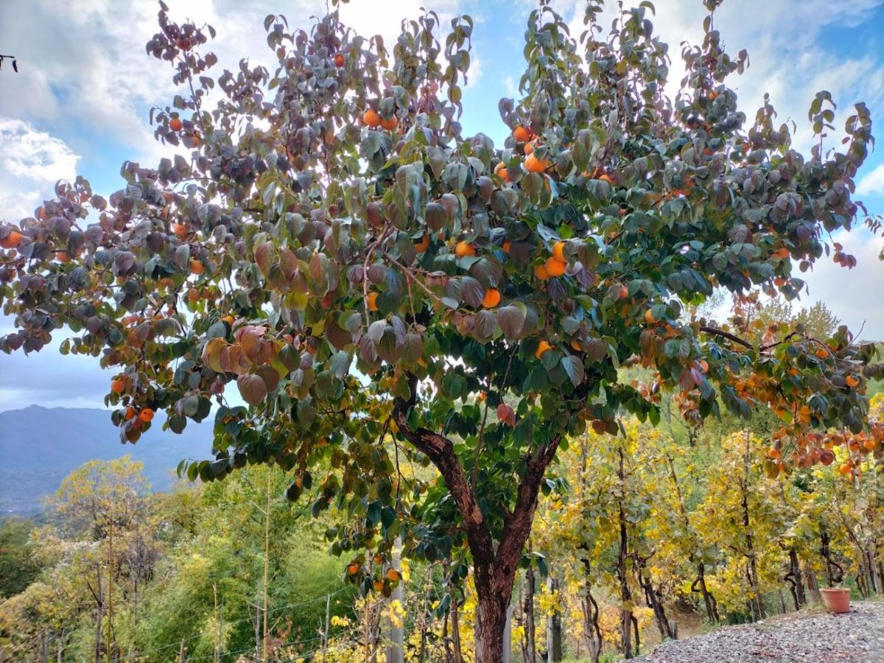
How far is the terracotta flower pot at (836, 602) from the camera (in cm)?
451.6
